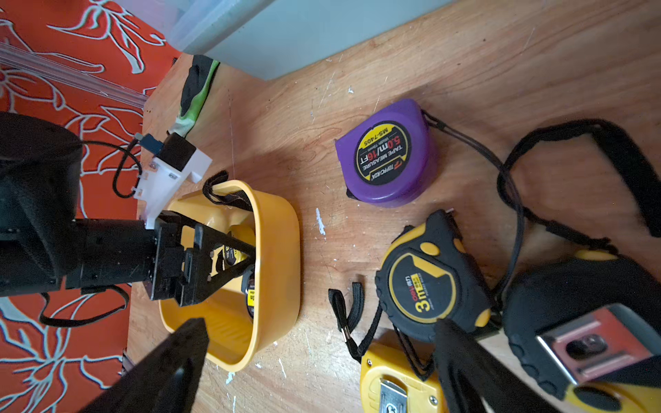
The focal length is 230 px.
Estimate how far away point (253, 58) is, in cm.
24.8
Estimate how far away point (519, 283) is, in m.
0.12
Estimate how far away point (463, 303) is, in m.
0.13
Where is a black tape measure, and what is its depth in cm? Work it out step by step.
Position in the image: (430, 280)
Edge pixels: (382, 308), (475, 260)
Size in the image = sqrt((475 - 382)**2 + (308 - 260)**2) = 105 px
True size ~ 6.2 cm
Distance = focal length * true size / size in the image = 230 * 6.2 / 105 = 13.6 cm
